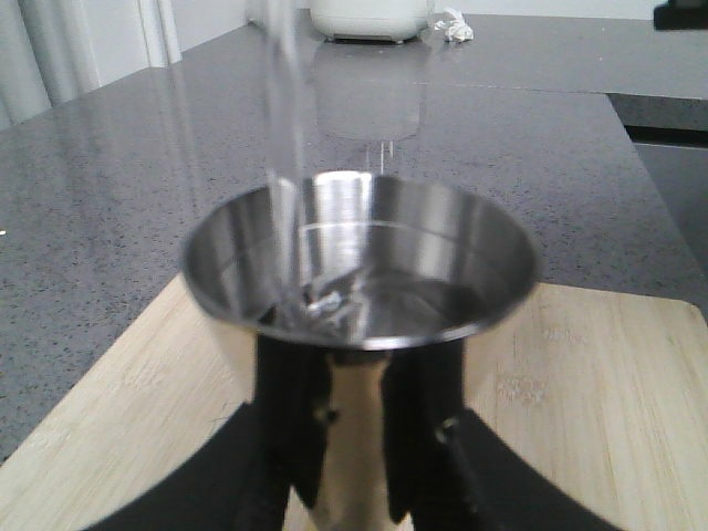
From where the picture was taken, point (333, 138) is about 0.56 m away.
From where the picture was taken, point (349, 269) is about 0.10 m away.
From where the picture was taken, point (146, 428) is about 0.22 m away.
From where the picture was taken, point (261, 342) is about 0.06 m away.
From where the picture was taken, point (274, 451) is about 0.08 m away.
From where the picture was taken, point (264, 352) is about 0.06 m away.
